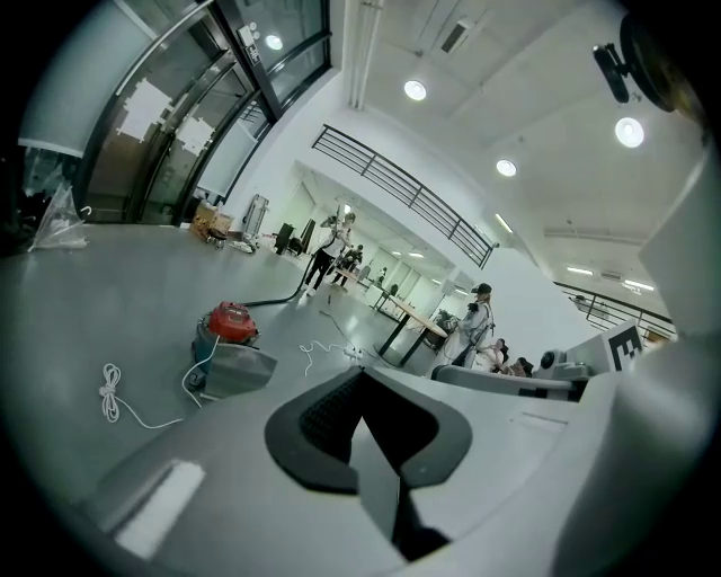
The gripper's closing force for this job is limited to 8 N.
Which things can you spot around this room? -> I can see a red-topped machine with a hose, white cords, tables, several people, cardboard boxes, glass doors, a railing and ceiling lights.
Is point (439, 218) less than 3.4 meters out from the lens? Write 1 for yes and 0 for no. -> 0
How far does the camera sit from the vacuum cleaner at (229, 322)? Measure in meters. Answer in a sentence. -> The depth is 0.7 meters.
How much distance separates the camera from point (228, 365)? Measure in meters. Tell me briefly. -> Looks like 0.6 meters.
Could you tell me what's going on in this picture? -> A fisheye view shows a large, bright indoor space with a grey floor, where people stand near tables and a red-topped machine with a hose sits on the floor in front of a gripper.
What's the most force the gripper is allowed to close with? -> The gripper's closing force is limited to 8 N.
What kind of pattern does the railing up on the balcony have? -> The railing has dark parallel bars running along its length.
